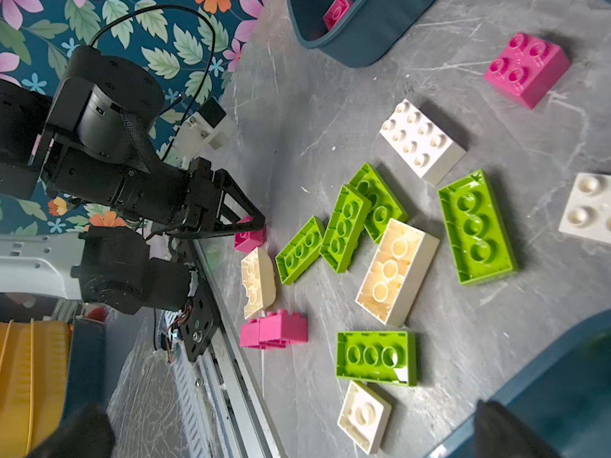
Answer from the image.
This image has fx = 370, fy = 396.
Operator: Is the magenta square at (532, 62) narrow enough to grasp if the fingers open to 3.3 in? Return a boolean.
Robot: True
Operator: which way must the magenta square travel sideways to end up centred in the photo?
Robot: Left
